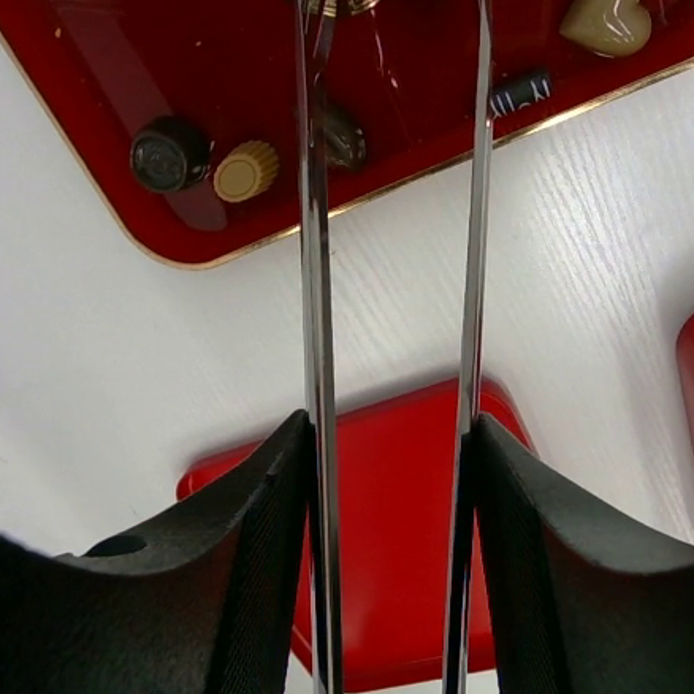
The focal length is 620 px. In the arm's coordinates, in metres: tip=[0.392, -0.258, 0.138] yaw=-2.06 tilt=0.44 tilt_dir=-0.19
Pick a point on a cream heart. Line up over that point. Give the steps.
Cream heart: pixel (606, 11)
Spot straight below the gripper: (433, 263)
Error right in the picture ≈ 0.053 m
Error up in the picture ≈ 0.092 m
Picture right, in the arm's axes = (cos(yaw), sin(yaw)) = (cos(-2.06), sin(-2.06)) = (-0.470, -0.883)
Picture up, in the arm's axes = (-sin(yaw), cos(yaw)) = (0.883, -0.470)
Move = error right × picture right + error up × picture up = 0.053 × (-0.470, -0.883) + 0.092 × (0.883, -0.470) = (0.056, -0.090) m
New position = tip + move = (0.392, -0.258) + (0.056, -0.090) = (0.448, -0.348) m
Distance to move = √(0.056² + (-0.090)²) = 0.106 m
Lined up to begin with (within 0.02 m)? 0.106 ≥ 0.02, so no
